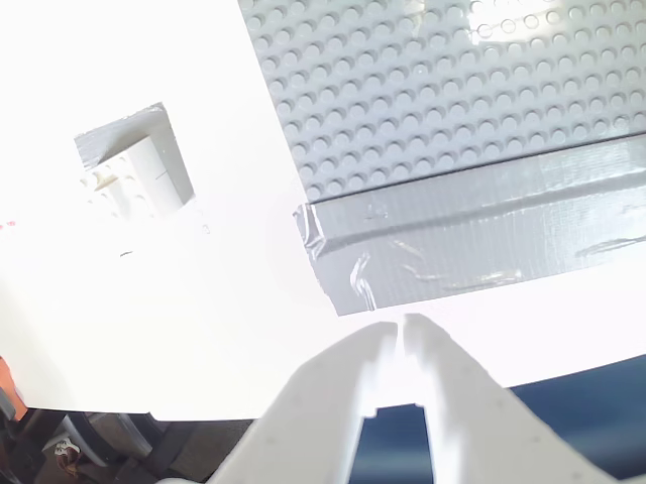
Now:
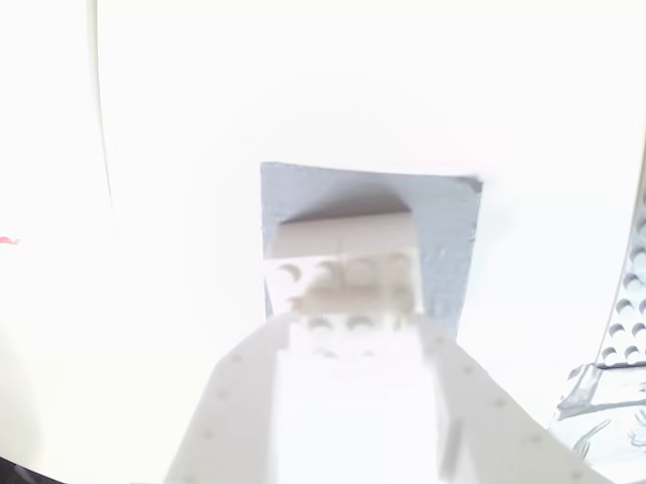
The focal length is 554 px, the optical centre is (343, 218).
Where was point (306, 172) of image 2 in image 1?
[92, 134]
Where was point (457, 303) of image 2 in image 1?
[187, 180]
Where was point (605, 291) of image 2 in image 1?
[275, 142]
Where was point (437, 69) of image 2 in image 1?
[121, 55]
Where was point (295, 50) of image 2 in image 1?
[68, 77]
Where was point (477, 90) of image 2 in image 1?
[141, 56]
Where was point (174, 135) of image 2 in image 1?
[42, 139]
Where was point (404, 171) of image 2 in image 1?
[128, 115]
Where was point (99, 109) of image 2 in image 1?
[13, 140]
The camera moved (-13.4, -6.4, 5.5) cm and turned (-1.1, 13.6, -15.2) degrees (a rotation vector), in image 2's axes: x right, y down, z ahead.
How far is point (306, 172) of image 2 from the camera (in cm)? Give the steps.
Same point in image 1: (92, 134)
Lens distortion: too large to triangulate
Depth by eye: about 13.0 cm
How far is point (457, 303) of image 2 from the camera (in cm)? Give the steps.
Same point in image 1: (187, 180)
Lens distortion: too large to triangulate
Depth by eye: about 13.9 cm
